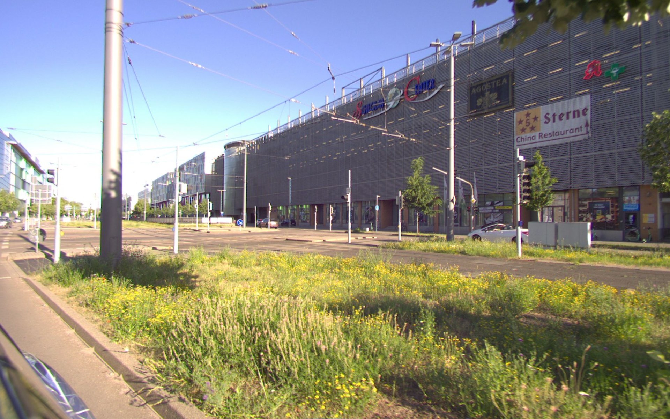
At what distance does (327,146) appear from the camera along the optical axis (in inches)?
2632

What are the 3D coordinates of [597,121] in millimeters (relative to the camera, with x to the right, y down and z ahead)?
(24427, -7669, 31747)

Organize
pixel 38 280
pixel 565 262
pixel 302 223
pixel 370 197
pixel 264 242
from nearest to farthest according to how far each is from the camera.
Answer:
pixel 38 280
pixel 565 262
pixel 264 242
pixel 370 197
pixel 302 223

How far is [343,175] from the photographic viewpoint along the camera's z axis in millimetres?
62587

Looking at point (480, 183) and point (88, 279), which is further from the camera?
point (480, 183)

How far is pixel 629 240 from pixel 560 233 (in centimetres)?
1917

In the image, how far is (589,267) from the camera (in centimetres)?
1196

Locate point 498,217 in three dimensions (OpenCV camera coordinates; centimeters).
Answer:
(1903, 101, 3938)

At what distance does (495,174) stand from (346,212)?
28.1 m

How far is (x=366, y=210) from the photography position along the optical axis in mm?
58071

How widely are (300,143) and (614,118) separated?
5728cm

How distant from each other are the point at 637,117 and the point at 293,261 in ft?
110

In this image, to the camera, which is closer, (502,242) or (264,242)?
(502,242)

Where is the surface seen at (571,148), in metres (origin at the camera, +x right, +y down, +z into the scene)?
(23.00, -5.51, 33.17)

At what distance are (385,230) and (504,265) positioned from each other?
42.4 meters

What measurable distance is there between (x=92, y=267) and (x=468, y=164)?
4122 cm

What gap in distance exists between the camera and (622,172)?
29969 millimetres

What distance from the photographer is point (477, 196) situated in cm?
3907

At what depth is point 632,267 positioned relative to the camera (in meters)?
12.1

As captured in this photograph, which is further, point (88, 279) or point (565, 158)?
point (565, 158)

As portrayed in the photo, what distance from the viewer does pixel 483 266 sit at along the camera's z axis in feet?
40.0

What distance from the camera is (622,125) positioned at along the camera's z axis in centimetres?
3028

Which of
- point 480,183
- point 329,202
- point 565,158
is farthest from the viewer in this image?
point 329,202
